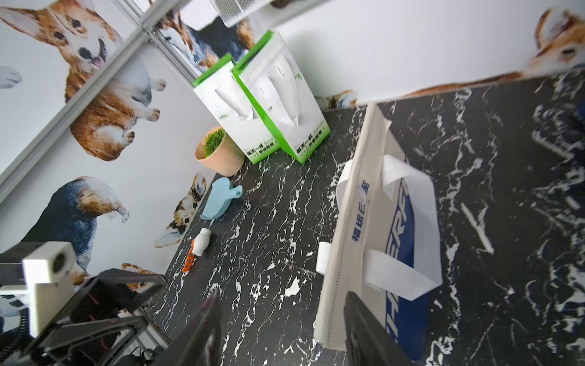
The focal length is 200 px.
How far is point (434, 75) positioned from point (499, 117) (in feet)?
0.52

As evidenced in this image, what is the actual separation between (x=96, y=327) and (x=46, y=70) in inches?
24.69

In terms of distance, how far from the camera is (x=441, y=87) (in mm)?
480

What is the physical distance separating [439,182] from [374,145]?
0.908 ft

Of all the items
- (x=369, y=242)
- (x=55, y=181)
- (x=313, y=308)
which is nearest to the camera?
(x=369, y=242)

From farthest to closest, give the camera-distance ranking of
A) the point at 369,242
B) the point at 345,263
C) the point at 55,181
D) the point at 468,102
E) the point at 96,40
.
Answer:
the point at 96,40
the point at 55,181
the point at 468,102
the point at 369,242
the point at 345,263

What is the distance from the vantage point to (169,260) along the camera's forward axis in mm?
740

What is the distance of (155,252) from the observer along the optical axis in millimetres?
702

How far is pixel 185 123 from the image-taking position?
2.480 ft

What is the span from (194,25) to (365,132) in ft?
2.10

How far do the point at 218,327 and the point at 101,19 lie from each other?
0.84m

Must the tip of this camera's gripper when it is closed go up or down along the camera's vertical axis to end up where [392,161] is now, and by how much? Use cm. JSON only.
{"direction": "up", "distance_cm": 7.2}

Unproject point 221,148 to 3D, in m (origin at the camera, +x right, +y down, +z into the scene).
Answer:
(-0.191, -0.106, 0.624)

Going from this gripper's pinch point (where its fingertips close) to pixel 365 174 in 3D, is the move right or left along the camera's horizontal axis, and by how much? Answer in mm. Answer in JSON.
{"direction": "right", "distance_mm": 71}

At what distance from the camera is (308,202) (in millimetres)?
498

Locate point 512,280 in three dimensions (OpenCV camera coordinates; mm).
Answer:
(309, 119, 276)

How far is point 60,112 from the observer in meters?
0.50

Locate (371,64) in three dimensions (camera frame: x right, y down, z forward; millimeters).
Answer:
(213, -274, 495)

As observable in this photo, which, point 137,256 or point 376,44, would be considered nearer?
point 376,44

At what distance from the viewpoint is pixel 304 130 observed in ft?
1.67

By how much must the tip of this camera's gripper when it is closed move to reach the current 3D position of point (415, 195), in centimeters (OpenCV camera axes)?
(15.2, -4.0, 14.3)

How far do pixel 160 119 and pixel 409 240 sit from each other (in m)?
0.77

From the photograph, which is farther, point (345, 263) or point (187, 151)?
point (187, 151)

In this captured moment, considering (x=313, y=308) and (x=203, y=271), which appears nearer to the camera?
(x=313, y=308)

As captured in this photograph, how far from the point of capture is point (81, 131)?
0.55 metres

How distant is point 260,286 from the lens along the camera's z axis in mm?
458

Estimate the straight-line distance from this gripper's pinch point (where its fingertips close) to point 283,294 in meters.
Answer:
0.36
